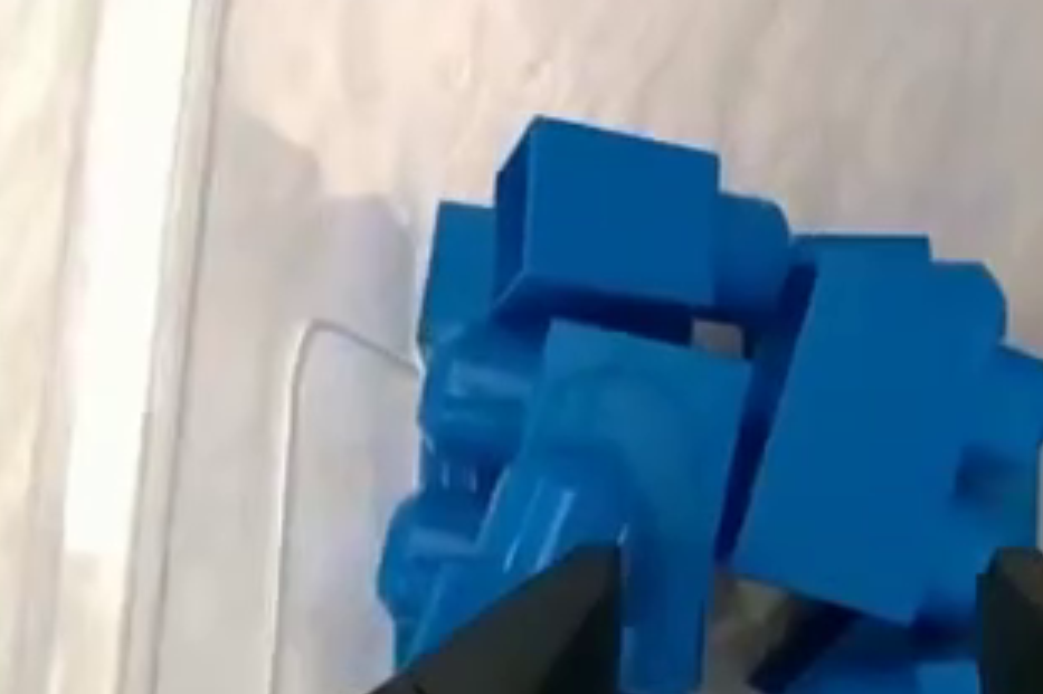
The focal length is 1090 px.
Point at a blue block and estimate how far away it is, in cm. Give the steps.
Position in the image: (628, 243)
Endpoints: (632, 325), (650, 139)
Apparent span = √((650 - 632)² + (325 - 139)²) = 187 px
Physical span ≈ 3.5 cm
Depth = focal length × physical span / apparent span = 1090 × 3.5 / 187 = 20.4 cm
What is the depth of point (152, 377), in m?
0.110
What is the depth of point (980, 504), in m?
0.219
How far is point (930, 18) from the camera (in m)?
0.289
